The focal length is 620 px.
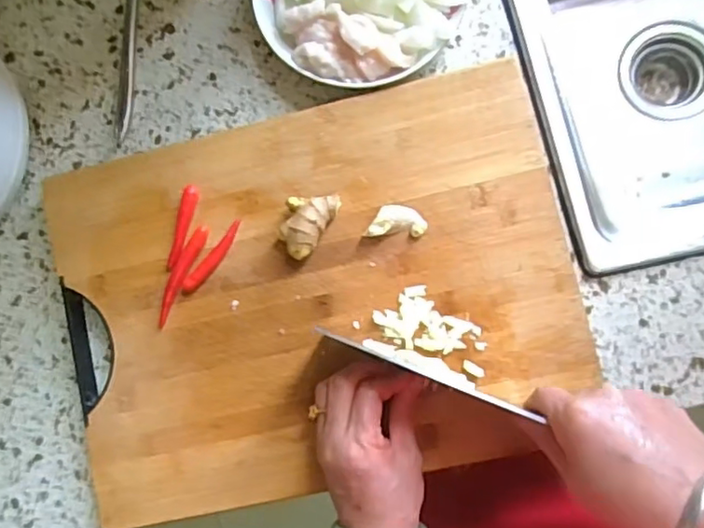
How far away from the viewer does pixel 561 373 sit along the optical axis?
18.03 inches

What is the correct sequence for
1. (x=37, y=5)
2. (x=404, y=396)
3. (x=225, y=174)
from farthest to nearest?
(x=37, y=5), (x=225, y=174), (x=404, y=396)

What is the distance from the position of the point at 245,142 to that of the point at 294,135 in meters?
0.04

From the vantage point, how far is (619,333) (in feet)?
1.58

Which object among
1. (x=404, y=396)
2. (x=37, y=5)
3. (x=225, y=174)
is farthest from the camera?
(x=37, y=5)

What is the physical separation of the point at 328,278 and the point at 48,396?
10.46 inches

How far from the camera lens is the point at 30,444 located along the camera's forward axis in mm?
508

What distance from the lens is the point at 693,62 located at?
0.72m

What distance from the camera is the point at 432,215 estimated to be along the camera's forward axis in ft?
1.55

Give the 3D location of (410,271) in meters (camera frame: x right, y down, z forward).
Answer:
(0.044, 0.006, 0.473)

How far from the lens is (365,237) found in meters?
0.48

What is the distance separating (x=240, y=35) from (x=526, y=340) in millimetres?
343

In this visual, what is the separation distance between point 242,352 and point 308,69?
0.748ft

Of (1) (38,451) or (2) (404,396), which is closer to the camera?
(2) (404,396)

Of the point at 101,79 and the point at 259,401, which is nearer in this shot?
the point at 259,401

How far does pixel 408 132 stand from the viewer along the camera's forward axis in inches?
18.85

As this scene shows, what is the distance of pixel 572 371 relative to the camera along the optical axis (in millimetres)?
458

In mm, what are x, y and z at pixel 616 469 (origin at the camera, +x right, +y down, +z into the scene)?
(142, 111, 339)

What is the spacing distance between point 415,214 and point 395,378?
12.5cm

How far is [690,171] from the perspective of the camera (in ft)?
2.27

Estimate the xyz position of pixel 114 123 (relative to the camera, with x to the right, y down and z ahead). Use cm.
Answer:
(-20.7, -12.2, 52.6)

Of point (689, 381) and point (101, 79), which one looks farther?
point (101, 79)

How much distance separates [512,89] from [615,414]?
0.25 m
